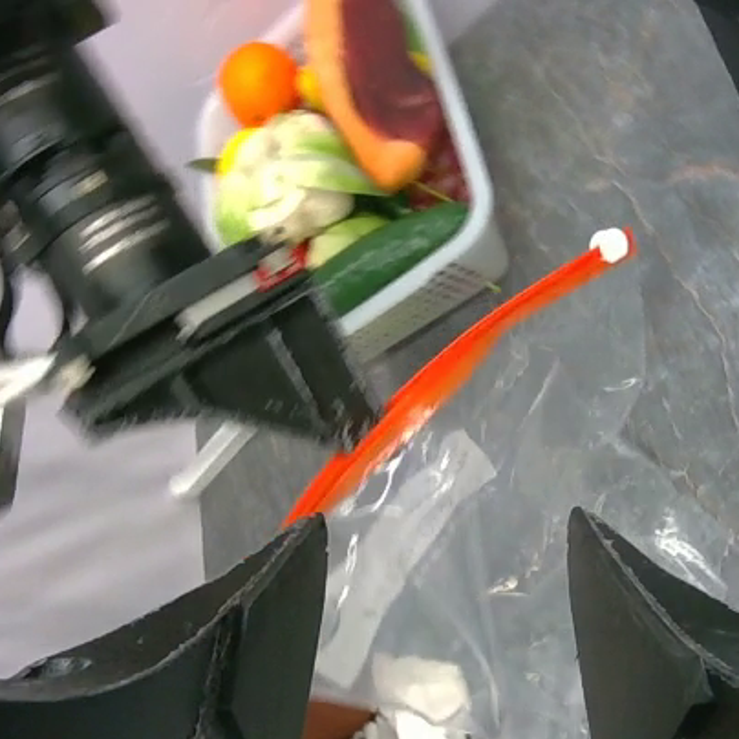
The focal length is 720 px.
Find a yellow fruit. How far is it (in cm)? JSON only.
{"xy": [306, 81], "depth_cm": 60.0}
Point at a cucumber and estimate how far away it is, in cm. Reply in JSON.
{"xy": [372, 264], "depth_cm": 51.0}
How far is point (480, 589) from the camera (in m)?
0.55
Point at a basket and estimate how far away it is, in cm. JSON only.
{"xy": [469, 264], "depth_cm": 51.6}
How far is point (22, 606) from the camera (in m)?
0.70
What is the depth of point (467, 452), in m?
0.58
